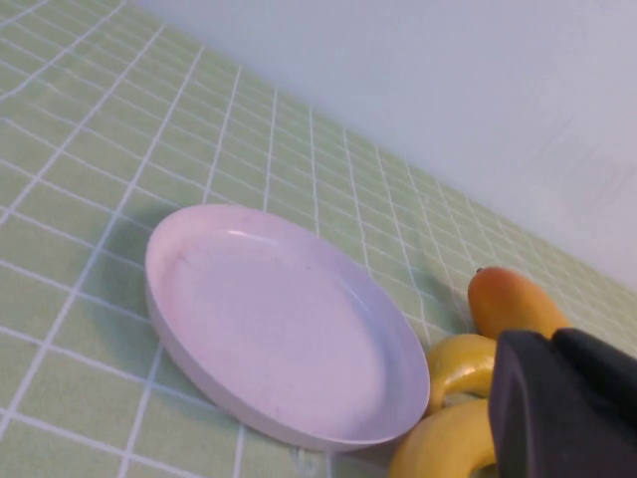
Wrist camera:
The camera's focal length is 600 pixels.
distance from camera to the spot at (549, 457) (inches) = 2.7
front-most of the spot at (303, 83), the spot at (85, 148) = spot at (85, 148)
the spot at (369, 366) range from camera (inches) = 15.0
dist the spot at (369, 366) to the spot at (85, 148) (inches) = 9.3
